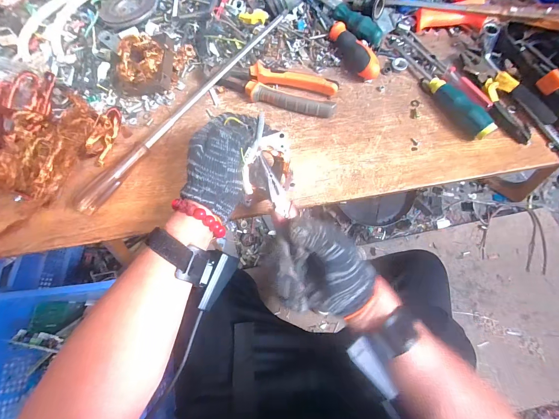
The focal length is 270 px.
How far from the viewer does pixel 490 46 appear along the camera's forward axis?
39.5 centimetres

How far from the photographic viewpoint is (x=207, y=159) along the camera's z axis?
268 mm

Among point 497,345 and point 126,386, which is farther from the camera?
point 497,345

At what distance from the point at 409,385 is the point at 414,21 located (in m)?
0.513

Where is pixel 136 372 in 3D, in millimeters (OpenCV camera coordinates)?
(-124, 140, 231)

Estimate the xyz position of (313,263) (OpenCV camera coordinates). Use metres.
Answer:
(0.039, 0.061, 0.306)

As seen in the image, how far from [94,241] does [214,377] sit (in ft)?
0.868

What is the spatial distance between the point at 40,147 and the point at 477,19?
64.8 cm

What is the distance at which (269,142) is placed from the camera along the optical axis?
0.306 meters

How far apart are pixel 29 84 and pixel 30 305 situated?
0.665m

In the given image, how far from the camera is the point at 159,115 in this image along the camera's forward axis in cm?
39.6

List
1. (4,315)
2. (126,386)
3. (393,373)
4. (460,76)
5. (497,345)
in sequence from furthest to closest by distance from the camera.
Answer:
(497,345) > (4,315) > (460,76) > (393,373) > (126,386)

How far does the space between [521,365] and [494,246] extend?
1.359ft

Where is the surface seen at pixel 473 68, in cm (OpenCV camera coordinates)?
(28.6, -20.7, 39.3)

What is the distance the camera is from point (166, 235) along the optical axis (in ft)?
0.875

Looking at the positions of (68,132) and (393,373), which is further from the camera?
(68,132)

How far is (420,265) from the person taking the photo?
53.0 centimetres

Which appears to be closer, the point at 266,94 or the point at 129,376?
the point at 129,376

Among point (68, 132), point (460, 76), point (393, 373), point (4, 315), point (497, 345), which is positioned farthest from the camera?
point (497, 345)

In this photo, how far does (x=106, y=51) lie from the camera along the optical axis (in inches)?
16.18

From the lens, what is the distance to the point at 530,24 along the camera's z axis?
384 mm

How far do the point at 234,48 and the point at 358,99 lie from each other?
0.684 ft

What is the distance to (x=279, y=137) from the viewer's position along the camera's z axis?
310 mm
